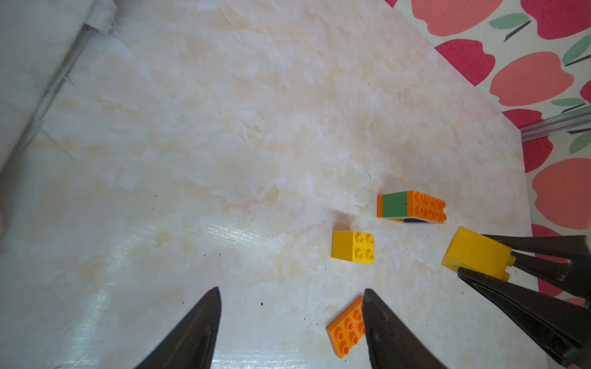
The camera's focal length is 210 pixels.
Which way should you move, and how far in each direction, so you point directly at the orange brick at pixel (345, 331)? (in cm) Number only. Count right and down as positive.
6.3, 16.5
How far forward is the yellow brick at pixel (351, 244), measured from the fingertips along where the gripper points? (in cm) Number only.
11.6
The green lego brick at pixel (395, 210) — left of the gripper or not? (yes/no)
no
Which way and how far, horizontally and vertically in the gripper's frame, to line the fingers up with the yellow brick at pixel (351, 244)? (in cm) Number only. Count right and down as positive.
6.8, 7.7
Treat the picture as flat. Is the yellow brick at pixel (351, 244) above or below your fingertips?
above
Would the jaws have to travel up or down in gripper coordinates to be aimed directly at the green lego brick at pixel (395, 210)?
down
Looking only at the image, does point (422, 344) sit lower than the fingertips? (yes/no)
yes
